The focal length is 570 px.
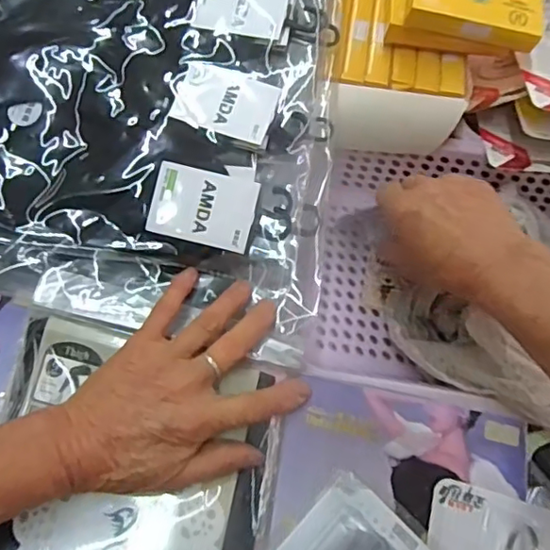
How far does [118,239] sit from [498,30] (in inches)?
12.72

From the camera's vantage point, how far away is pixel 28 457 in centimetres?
31.3

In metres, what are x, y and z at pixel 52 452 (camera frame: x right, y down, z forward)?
(-0.130, 0.099, 0.321)

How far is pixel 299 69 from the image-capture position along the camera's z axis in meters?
0.435

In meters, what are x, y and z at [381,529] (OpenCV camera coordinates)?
(0.057, 0.146, 0.365)

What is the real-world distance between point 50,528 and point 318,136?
1.036 ft

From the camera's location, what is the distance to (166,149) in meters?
0.390

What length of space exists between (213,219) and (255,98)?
0.312ft

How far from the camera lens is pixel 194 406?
347mm

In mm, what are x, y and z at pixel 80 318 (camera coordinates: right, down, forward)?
(-138, 29, 386)

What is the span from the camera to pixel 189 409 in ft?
1.131

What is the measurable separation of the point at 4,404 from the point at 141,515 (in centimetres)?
11.6

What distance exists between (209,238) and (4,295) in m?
0.157

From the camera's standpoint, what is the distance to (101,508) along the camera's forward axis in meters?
0.356

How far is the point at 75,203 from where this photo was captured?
14.93 inches

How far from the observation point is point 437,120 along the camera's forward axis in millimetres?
480

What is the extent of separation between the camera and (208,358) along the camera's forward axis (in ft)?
1.180
